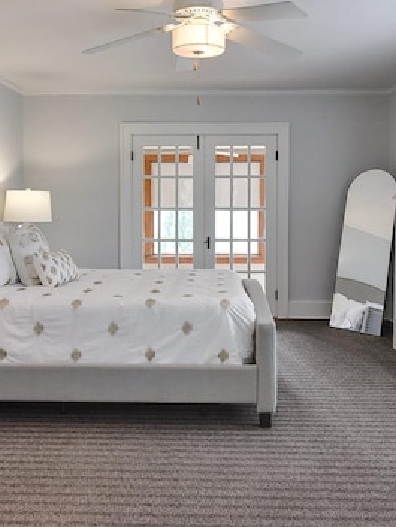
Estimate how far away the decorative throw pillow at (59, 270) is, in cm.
334.6
